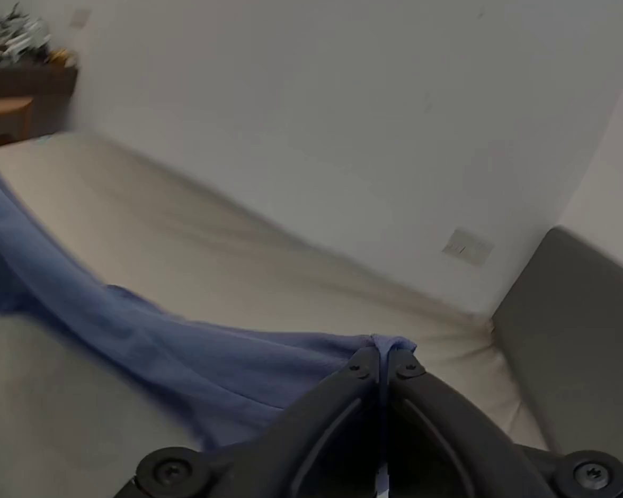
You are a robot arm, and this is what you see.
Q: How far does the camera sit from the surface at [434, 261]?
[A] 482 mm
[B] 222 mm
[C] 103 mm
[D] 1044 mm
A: D
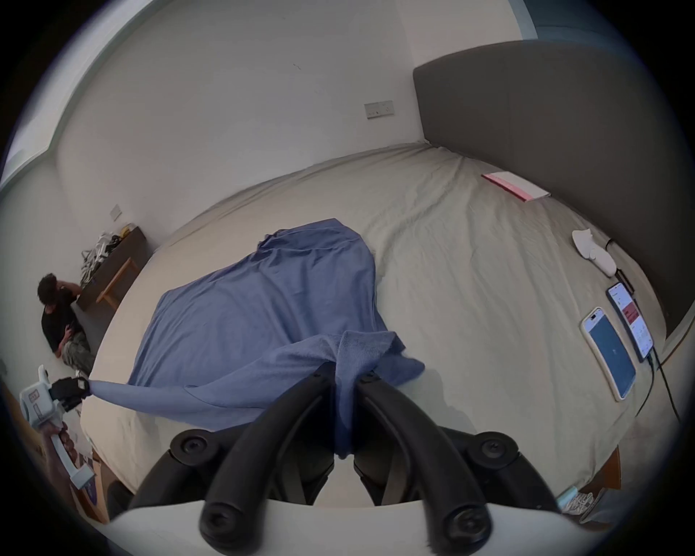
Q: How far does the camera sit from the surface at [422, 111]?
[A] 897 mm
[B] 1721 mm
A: A
